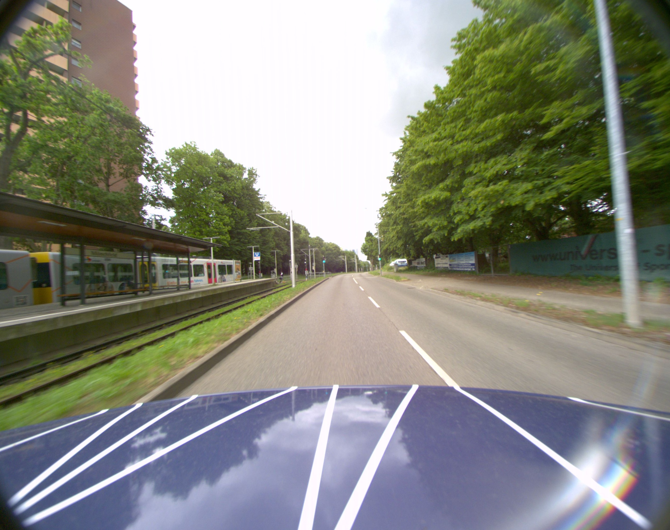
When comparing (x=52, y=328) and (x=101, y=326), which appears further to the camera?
(x=101, y=326)

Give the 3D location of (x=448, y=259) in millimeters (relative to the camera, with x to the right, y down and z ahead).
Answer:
(11608, -830, 24388)

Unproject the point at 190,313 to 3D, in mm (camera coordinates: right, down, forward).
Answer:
(-8177, 2558, 13174)

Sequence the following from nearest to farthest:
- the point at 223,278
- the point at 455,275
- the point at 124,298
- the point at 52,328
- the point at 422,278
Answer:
the point at 52,328, the point at 124,298, the point at 455,275, the point at 422,278, the point at 223,278

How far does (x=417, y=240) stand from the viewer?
20159 millimetres

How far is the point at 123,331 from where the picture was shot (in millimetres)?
9289

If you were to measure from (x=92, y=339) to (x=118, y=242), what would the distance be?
189 inches

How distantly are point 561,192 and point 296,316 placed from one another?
992 cm

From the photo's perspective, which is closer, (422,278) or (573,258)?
(573,258)

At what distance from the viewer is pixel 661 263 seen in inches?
303

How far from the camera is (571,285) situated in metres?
10.1

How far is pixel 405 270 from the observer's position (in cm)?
3867

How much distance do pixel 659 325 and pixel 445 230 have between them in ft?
25.3

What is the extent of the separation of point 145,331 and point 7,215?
5180 millimetres

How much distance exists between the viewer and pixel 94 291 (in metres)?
13.0

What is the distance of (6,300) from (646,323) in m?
20.9

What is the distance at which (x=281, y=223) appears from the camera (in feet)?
189

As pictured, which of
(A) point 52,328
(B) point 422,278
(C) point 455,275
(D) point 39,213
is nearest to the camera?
(A) point 52,328

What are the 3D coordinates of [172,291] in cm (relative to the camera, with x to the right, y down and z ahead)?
(-1135, 166, 1628)

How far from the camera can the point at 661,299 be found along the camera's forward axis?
22.2ft

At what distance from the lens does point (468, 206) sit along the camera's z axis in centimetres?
1067

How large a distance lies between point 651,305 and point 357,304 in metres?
8.58
